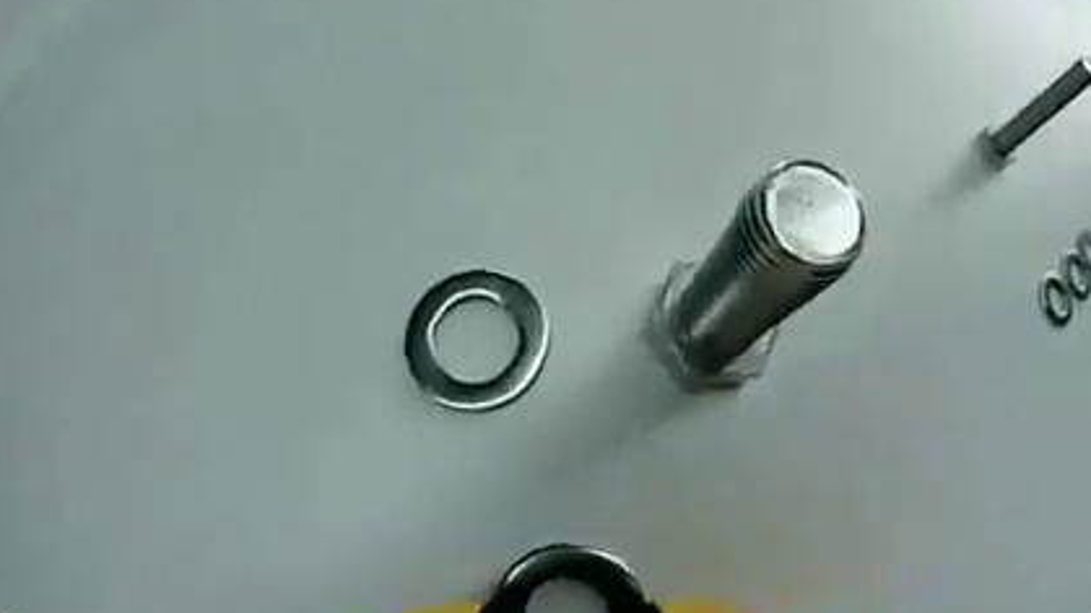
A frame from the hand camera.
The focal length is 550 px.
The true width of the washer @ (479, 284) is 3.6 cm.
